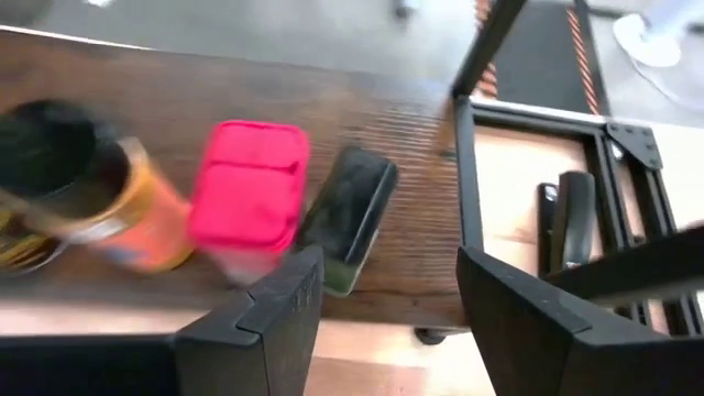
[INFO] claw tip to the red spice container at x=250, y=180 distance: 79 mm
